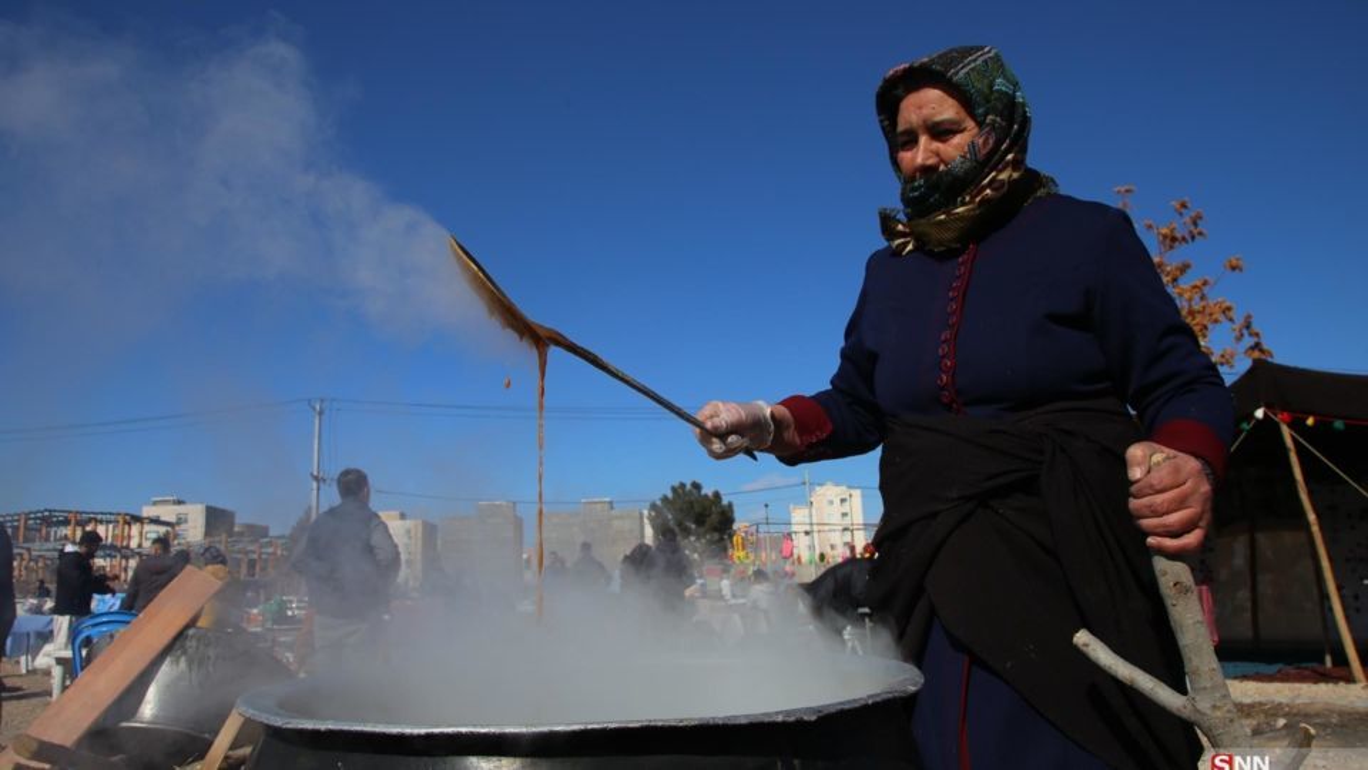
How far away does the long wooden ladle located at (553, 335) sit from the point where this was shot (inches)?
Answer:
It's roughly 67.0 in from the lens.
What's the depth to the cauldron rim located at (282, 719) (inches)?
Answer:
About 54.5 in.
